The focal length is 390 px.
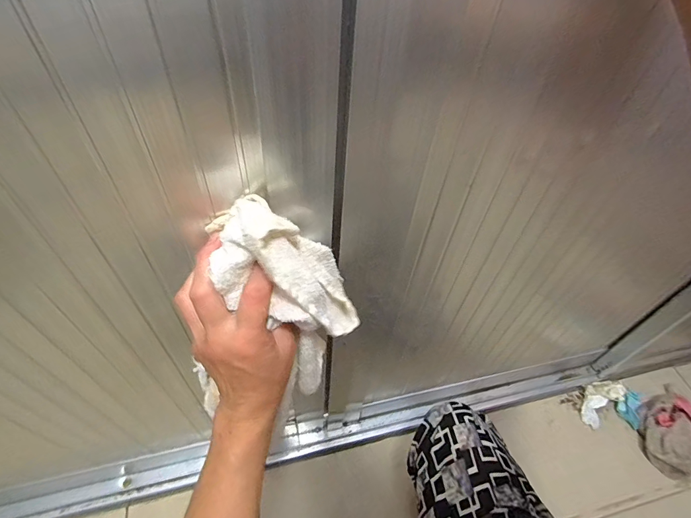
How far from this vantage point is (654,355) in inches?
36.00

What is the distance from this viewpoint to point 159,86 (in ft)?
0.726

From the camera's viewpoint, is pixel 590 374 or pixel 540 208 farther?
pixel 590 374

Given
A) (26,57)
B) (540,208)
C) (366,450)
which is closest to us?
(26,57)

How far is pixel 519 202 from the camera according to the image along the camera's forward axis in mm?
384

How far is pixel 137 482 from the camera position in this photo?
2.335ft

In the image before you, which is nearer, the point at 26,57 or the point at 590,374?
the point at 26,57

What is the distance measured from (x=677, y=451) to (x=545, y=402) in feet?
0.790

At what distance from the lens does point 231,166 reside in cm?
27.2

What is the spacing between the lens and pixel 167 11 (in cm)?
19.5

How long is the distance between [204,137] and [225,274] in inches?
3.62

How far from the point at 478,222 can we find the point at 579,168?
4.05 inches

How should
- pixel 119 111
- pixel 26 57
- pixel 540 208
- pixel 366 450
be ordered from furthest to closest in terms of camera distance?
pixel 366 450
pixel 540 208
pixel 119 111
pixel 26 57

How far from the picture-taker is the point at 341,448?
2.513ft

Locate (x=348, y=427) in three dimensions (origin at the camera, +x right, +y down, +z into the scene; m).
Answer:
(0.006, 0.336, 0.778)

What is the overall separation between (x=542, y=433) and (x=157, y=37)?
0.955m

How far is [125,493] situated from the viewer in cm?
70.0

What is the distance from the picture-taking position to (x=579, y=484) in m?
0.778

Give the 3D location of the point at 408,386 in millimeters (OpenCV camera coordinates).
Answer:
(121, 244, 747)

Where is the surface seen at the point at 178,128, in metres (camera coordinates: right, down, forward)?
(-0.104, -0.081, 0.243)

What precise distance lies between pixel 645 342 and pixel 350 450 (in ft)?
2.426

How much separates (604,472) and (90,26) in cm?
103.5

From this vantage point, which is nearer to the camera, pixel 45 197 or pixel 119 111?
pixel 119 111
